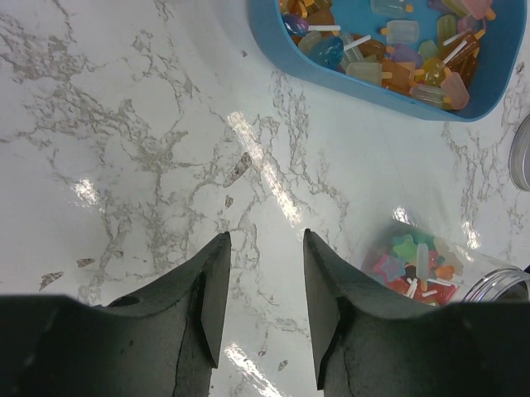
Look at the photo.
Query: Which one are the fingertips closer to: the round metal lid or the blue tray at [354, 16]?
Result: That would be the blue tray.
